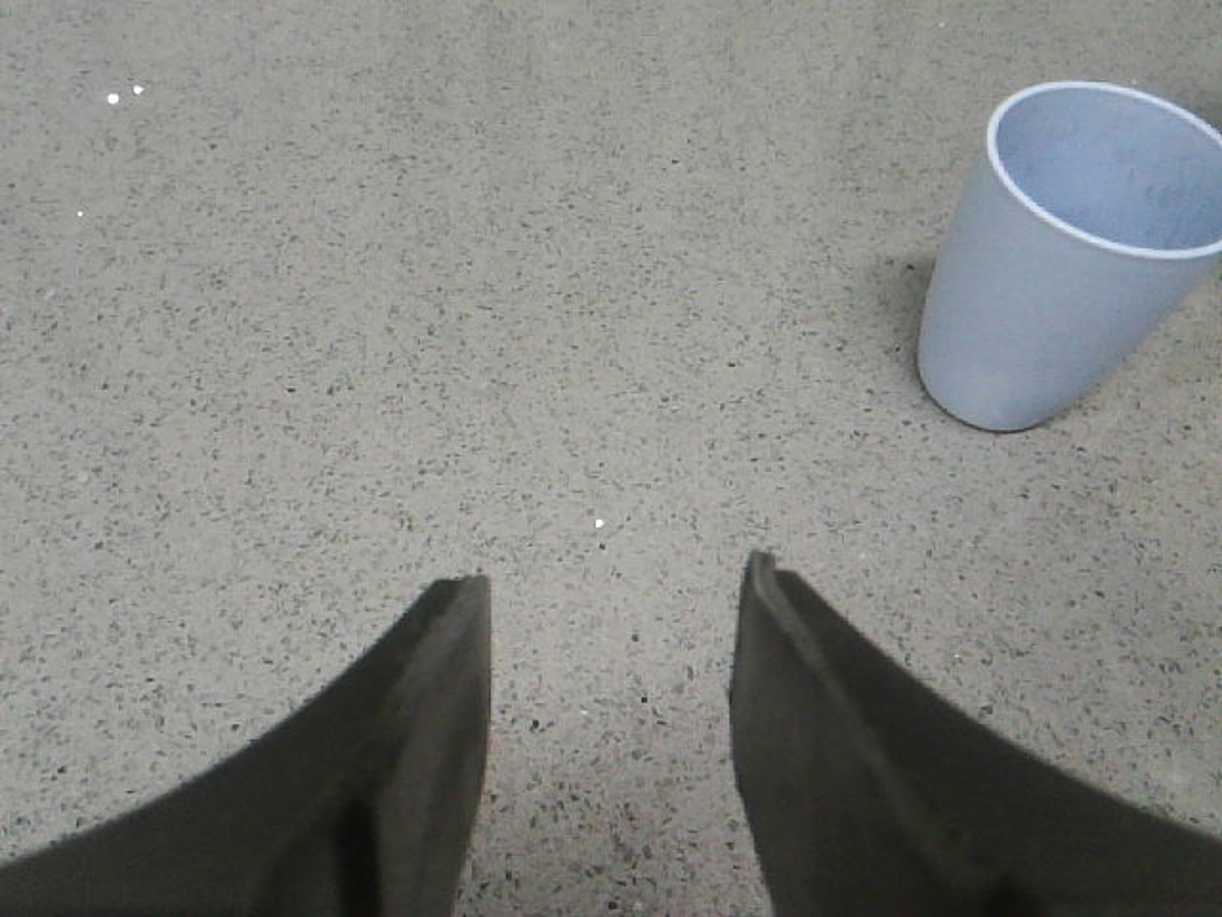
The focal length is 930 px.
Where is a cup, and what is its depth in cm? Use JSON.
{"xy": [1072, 310], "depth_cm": 27.5}
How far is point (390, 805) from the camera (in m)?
0.078
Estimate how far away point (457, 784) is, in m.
0.098
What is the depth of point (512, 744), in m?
0.272
